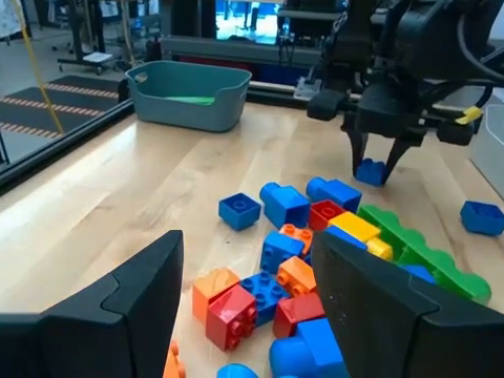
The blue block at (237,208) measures 3.8 centimeters across.
